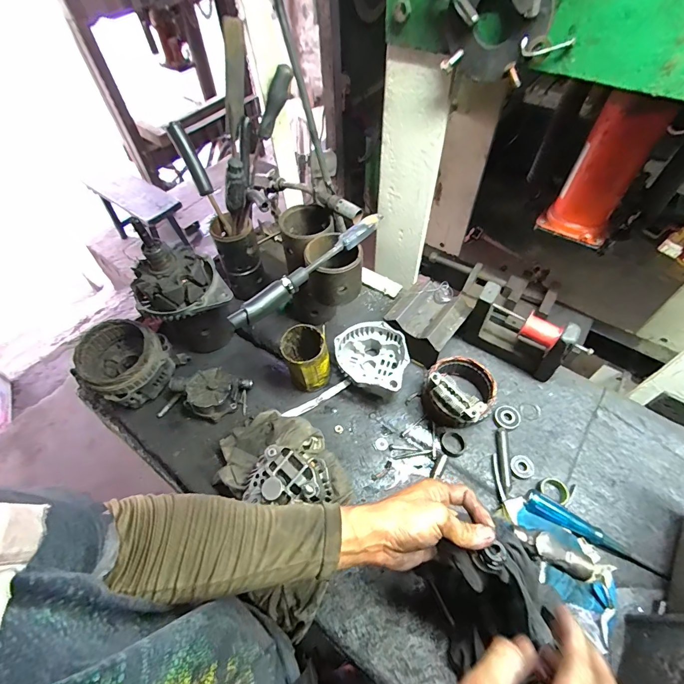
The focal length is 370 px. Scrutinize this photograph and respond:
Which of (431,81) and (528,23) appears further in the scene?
(431,81)

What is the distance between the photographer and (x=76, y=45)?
1.595 metres

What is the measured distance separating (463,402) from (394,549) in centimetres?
25.8

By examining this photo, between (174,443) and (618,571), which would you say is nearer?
(618,571)

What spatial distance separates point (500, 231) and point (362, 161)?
39.23 inches

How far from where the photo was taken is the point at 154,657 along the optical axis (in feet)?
0.770

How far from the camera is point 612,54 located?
45.5 centimetres

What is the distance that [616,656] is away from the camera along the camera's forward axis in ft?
1.402

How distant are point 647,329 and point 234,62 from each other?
113.7cm

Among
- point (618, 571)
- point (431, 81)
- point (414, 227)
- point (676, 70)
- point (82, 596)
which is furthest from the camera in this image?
point (414, 227)

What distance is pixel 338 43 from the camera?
1.774 m

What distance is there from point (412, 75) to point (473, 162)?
1.402 feet

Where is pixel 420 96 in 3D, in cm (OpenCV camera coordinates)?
(13.5, -42.5, 63.7)

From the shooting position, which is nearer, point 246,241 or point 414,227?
point 246,241

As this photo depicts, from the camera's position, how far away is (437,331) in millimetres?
644

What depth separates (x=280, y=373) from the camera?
72.4 cm

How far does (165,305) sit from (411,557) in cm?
53.9

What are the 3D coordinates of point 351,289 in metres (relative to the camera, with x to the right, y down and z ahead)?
(0.015, -0.083, 0.580)

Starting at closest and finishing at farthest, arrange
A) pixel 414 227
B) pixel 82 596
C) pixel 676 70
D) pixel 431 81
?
pixel 82 596 < pixel 676 70 < pixel 431 81 < pixel 414 227

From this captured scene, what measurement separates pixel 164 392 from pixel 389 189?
631 millimetres

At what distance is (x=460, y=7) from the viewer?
0.491 m

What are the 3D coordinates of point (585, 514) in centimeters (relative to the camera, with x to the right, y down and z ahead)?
(36.9, 26.1, 55.6)

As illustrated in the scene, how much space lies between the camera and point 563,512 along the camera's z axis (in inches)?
20.67
